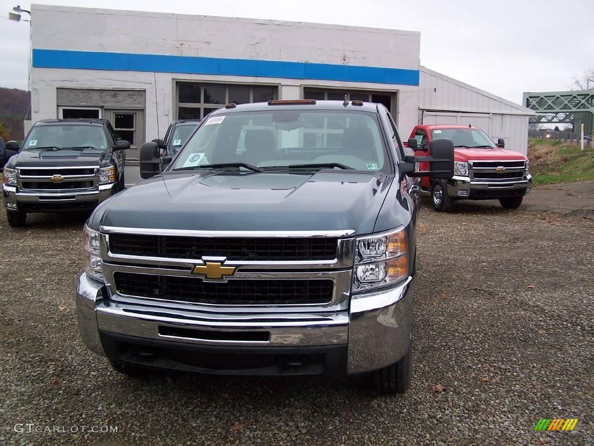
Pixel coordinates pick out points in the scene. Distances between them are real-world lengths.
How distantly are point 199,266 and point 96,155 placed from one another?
25.6 feet

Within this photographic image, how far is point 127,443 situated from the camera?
8.89 feet

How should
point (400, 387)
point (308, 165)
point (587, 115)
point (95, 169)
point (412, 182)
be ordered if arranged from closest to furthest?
1. point (400, 387)
2. point (308, 165)
3. point (412, 182)
4. point (95, 169)
5. point (587, 115)

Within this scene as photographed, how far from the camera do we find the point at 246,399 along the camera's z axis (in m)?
3.16

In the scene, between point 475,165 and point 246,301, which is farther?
point 475,165

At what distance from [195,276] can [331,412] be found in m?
1.14

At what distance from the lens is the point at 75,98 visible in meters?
15.0

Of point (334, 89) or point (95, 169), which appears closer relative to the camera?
point (95, 169)

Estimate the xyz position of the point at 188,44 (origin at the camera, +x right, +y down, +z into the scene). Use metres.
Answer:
(-3.21, -5.27, 15.48)

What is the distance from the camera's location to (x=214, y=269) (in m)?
2.59

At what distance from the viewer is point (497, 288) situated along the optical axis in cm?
557

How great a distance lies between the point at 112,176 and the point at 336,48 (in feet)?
31.1

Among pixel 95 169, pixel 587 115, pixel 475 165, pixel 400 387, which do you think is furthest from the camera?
pixel 587 115

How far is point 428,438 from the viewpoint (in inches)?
109

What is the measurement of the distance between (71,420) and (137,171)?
42.2 feet

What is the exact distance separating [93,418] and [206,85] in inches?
553

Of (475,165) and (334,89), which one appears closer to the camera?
(475,165)

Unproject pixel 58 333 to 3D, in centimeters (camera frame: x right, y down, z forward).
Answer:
(-197, 90, 432)

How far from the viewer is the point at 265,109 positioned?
4434 mm

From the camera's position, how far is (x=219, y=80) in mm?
15750

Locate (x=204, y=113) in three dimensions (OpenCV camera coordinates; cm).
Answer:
(-282, -333, 1595)

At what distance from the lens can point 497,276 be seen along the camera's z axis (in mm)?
6086

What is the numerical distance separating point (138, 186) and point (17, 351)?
1690 mm
